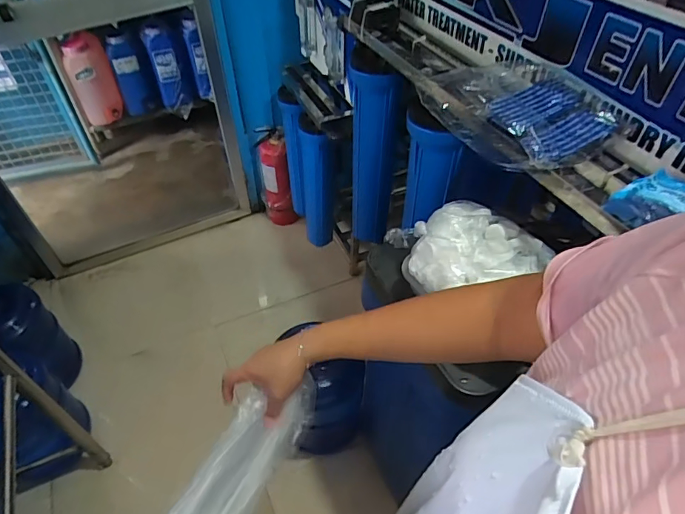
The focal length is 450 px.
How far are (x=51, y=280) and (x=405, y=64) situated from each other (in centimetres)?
163.1

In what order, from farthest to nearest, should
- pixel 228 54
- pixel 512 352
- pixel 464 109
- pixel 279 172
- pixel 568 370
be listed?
pixel 279 172 → pixel 228 54 → pixel 464 109 → pixel 512 352 → pixel 568 370

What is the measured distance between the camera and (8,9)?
1.100 m

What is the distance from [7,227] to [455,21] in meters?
1.621

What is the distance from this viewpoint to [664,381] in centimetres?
23.0

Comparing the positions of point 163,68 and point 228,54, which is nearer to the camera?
point 228,54

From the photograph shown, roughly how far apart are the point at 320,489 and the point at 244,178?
1232mm

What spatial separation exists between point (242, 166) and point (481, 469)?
1735 mm

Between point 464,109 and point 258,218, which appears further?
point 258,218

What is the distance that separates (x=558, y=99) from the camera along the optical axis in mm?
648

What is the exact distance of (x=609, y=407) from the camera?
244 mm

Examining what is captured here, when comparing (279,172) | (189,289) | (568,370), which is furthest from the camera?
(189,289)

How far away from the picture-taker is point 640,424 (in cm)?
21.9

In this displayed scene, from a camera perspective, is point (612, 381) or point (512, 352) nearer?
point (612, 381)

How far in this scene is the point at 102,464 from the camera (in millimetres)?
1224

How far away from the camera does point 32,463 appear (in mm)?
1066

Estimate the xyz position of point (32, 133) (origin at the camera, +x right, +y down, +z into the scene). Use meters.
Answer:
(-1.528, -0.609, 2.060)

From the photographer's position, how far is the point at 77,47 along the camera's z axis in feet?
6.474

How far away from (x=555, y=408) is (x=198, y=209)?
209.6 cm

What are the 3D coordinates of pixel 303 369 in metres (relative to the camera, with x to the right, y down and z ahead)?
(-0.047, 0.131, 0.517)

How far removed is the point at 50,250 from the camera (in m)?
1.678

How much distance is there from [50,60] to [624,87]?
2164 millimetres

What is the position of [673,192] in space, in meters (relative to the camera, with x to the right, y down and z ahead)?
(0.334, -0.066, 0.495)
